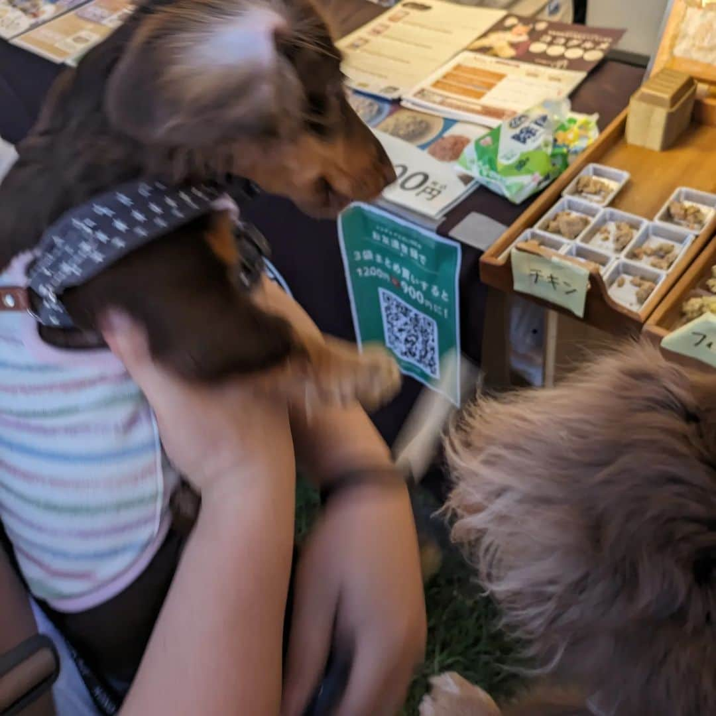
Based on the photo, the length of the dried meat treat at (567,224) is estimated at 0.05 meters.
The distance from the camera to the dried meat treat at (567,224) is 1.26 meters.
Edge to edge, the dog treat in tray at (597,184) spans 0.05 meters.
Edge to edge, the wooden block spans 0.07 meters.
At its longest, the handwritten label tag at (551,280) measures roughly 0.09 meters.
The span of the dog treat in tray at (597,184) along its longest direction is 0.08 meters.
